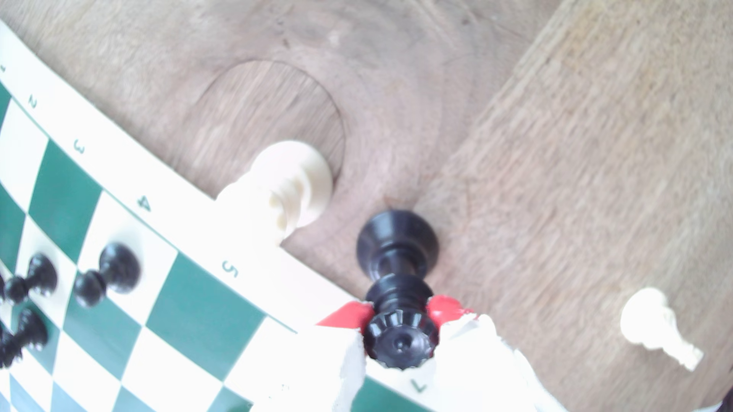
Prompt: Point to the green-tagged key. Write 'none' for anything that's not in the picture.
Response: none

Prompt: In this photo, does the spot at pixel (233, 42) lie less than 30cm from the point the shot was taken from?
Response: Yes.

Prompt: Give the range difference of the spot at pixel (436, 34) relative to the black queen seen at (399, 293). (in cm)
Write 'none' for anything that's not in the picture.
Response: 2.2

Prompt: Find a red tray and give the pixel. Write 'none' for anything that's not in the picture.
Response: none

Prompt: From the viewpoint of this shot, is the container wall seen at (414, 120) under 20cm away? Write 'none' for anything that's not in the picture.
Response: none

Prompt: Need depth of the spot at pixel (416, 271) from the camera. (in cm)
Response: 13.0

